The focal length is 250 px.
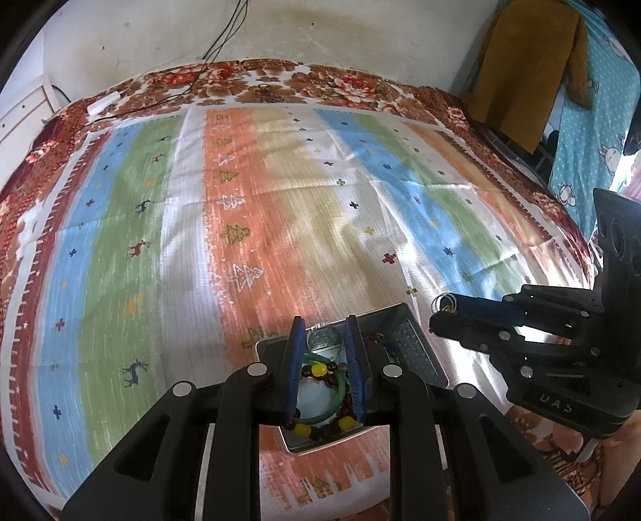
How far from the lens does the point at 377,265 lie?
0.329 metres

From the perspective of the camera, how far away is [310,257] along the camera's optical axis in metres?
0.317

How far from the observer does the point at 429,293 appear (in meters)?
0.302

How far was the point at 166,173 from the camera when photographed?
0.357 metres

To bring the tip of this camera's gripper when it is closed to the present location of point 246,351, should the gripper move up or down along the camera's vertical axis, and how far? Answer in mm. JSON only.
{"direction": "down", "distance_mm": 51}

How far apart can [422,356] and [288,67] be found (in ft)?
3.377

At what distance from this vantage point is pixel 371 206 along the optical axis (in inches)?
15.74

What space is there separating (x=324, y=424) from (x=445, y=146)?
903mm

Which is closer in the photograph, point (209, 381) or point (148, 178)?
point (209, 381)

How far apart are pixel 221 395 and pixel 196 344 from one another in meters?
0.179

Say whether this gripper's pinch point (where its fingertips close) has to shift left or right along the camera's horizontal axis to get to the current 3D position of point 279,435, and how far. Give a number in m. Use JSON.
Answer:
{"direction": "left", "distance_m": 0.030}

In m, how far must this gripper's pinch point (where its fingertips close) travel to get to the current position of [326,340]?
0.096

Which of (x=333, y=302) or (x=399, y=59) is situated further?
(x=399, y=59)

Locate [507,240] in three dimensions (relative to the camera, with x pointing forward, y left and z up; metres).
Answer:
(0.459, -0.427, 0.056)

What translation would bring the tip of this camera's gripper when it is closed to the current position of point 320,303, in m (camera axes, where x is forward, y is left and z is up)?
(0.147, 0.005, -0.009)

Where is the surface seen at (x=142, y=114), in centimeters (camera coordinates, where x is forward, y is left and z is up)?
(48.1, 54.7, 45.3)

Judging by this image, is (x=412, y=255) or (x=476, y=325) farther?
(x=412, y=255)

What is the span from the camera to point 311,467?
166 millimetres

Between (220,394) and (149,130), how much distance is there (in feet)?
2.179

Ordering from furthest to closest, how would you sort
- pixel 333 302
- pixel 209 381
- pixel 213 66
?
1. pixel 213 66
2. pixel 333 302
3. pixel 209 381

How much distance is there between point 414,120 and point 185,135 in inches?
33.16

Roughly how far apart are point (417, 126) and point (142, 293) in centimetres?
97.6

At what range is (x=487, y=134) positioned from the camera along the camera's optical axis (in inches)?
35.19

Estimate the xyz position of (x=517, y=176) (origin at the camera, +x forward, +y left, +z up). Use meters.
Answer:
(0.762, -0.820, 0.378)

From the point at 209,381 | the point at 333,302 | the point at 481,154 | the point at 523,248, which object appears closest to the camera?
the point at 209,381

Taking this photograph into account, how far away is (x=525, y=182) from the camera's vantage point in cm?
74.2

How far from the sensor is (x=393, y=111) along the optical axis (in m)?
0.816
